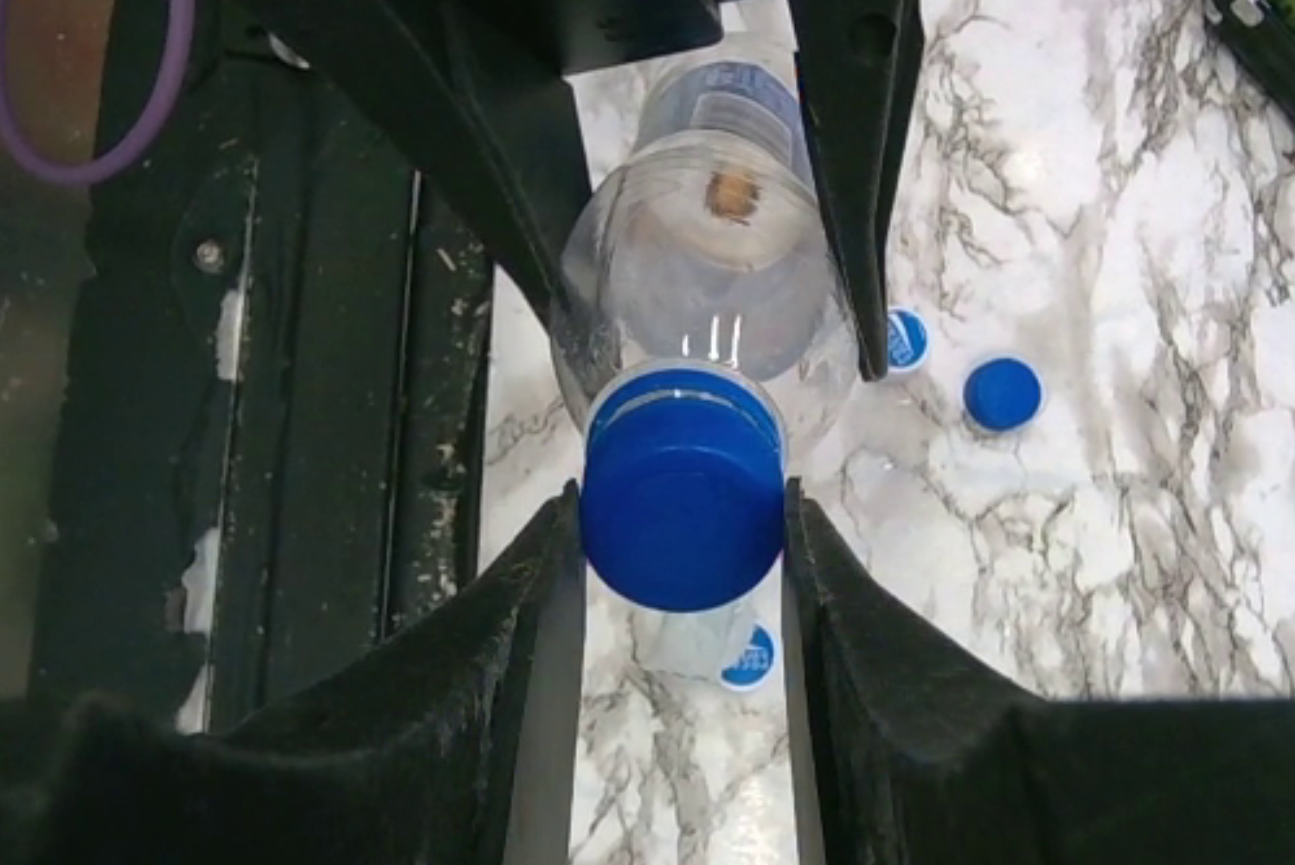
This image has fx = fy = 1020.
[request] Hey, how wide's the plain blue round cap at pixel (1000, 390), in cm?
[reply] Around 3.3 cm, I'd say.
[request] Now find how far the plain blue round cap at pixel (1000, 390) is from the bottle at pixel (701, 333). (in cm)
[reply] About 28.2 cm.
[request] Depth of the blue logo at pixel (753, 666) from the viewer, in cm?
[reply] Close to 39.0 cm.
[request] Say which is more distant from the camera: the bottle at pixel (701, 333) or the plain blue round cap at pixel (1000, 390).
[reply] Probably the plain blue round cap.
